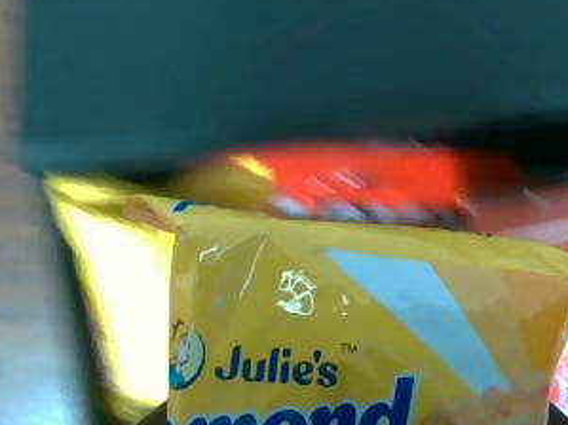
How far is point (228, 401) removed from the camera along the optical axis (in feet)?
0.256

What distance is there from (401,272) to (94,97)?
0.101m

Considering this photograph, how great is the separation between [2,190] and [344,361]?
0.188 metres

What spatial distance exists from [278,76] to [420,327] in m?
0.094

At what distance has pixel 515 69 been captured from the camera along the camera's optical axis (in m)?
0.159

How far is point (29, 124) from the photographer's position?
150 millimetres

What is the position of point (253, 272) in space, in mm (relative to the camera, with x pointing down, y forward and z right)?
(8, 81, -4)

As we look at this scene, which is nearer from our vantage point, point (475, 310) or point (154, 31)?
point (475, 310)

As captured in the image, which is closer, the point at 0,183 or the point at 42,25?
the point at 42,25

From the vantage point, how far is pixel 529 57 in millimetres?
161

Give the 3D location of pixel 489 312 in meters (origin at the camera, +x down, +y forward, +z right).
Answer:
(0.013, 0.079, 0.027)

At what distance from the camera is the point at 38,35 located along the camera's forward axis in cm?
16.0

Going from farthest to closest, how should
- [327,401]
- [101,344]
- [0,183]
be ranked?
[0,183]
[101,344]
[327,401]

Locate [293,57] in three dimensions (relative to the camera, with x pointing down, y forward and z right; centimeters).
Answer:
(-4.0, 15.9, 0.3)

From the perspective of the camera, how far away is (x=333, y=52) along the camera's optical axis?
0.160 m

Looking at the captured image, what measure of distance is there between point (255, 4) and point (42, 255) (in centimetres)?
12.5

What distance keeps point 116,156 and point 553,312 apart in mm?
107

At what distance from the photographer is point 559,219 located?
0.527ft

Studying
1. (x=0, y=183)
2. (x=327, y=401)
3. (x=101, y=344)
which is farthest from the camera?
(x=0, y=183)

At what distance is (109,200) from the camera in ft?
0.516

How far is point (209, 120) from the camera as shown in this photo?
0.495 ft

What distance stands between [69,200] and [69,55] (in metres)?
0.035
